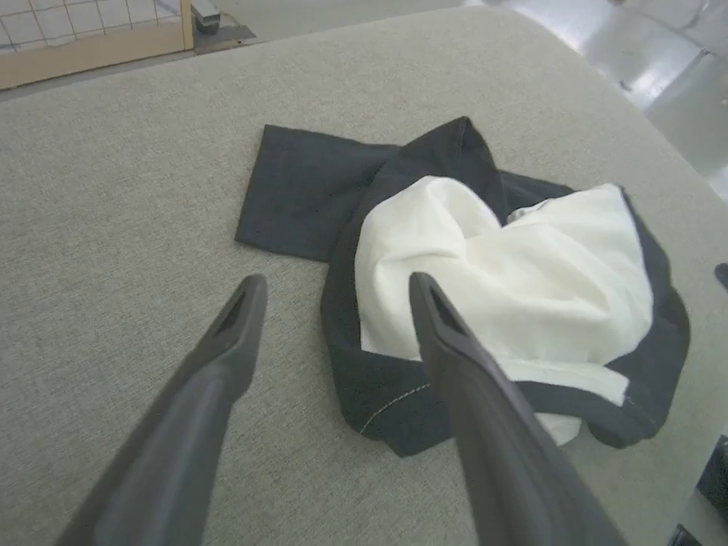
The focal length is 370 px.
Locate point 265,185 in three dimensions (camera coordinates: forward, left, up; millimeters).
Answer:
(230, 62, 56)

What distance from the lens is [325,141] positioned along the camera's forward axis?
10.34 inches

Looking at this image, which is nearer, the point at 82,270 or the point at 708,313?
the point at 82,270

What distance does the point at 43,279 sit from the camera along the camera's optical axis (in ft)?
0.536

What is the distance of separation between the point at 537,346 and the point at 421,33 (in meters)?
0.351

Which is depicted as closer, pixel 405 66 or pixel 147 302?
pixel 147 302

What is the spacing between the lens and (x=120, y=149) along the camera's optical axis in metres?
0.207

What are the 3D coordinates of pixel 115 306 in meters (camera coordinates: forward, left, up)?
(0.171, 0.121, -0.017)

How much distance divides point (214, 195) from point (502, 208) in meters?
0.201

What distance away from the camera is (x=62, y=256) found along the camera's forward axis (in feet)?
0.560

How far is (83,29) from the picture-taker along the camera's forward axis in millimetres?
587

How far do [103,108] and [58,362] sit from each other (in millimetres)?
162

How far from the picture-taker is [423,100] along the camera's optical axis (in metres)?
0.328

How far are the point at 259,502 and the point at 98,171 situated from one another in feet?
0.639

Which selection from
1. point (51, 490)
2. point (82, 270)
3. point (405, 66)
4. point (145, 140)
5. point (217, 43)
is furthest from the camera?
point (217, 43)

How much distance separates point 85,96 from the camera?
21.6 cm

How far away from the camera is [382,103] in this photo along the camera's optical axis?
12.06 inches
